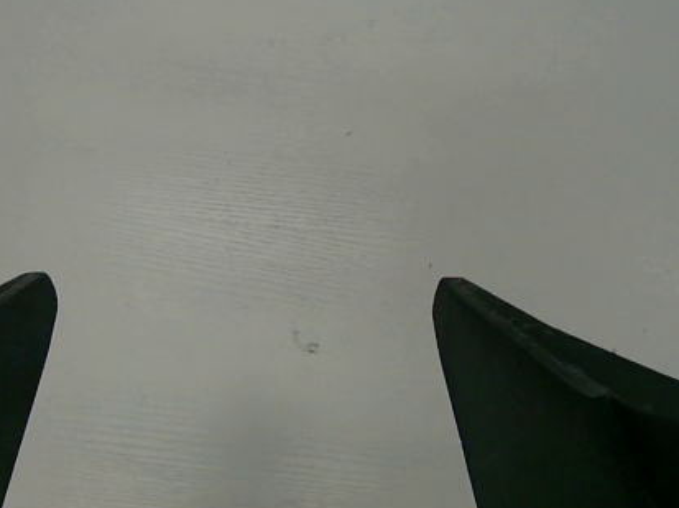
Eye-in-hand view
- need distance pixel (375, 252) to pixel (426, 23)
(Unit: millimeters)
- 146 mm
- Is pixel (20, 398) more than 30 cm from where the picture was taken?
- no
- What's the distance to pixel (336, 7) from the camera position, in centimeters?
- 39.5 cm
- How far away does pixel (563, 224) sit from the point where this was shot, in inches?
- 15.6 in
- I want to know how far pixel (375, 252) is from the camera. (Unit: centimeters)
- 38.3 cm
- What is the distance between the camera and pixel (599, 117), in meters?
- 0.406 m
